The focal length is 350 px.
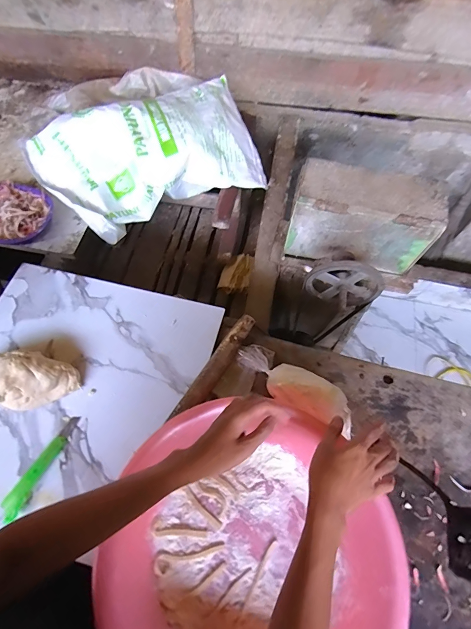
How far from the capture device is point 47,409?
2.105 ft

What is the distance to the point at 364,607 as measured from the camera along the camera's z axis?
1.568ft

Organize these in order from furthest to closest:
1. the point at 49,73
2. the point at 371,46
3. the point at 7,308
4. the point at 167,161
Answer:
the point at 49,73 → the point at 371,46 → the point at 167,161 → the point at 7,308

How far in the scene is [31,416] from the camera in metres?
0.639

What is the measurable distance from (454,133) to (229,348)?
4.590 ft

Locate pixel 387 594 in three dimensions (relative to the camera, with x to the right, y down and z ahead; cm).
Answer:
(20.2, 37.4, 46.1)

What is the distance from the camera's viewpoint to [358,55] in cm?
123.7

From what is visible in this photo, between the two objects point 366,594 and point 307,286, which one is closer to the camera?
point 366,594

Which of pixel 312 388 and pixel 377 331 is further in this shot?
pixel 377 331

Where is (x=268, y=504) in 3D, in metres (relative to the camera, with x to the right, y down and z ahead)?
(0.056, 0.323, 0.589)

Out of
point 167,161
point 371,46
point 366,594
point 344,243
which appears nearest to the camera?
point 366,594

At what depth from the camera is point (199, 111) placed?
1.082 m

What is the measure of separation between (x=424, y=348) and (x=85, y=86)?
1764mm

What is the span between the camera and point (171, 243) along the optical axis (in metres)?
1.277

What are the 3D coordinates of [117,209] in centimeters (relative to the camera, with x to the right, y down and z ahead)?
(-36.0, -32.0, 105.6)

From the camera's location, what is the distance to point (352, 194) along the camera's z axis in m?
0.812

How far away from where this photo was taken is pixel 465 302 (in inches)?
63.99

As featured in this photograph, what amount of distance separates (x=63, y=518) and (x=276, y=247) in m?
0.821

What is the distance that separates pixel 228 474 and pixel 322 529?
23.7 centimetres

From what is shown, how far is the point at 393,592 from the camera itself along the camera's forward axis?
459 mm

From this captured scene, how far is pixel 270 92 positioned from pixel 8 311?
1250 mm

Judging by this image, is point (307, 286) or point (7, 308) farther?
point (307, 286)

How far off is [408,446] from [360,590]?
254 mm
